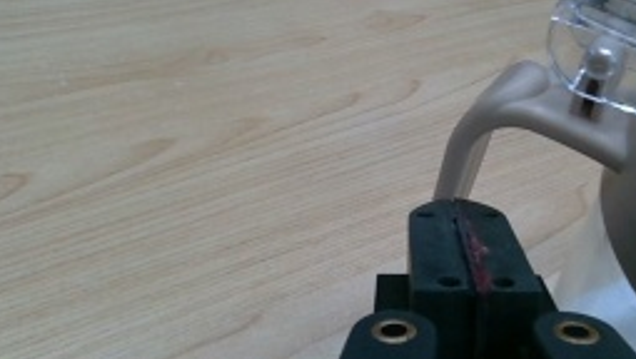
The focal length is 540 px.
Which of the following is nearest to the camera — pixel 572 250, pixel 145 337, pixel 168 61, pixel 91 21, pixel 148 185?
pixel 145 337

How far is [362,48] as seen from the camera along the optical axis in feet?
0.94

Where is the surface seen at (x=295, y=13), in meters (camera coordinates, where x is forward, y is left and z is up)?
(0.315, 0.011, 0.092)

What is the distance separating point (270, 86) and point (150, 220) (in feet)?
0.31

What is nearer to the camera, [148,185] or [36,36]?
[148,185]

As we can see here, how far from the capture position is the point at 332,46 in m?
0.29

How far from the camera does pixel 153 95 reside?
0.25m

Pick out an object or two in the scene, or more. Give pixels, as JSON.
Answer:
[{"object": "grey handle", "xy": [482, 125]}, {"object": "clear lid latch", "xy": [617, 41]}]

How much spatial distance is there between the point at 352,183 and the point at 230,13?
6.00 inches

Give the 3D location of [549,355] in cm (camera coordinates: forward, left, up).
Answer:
(6.3, -2.9, -2.2)

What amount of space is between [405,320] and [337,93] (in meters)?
0.19

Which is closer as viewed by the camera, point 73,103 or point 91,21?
point 73,103

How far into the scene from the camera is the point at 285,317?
158 mm

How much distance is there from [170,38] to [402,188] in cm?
15.2

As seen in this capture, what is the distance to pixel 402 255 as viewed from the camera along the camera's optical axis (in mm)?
177

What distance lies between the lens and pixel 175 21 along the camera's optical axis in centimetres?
30.3

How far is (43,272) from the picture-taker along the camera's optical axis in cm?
17.2

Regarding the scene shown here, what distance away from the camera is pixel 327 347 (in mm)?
150
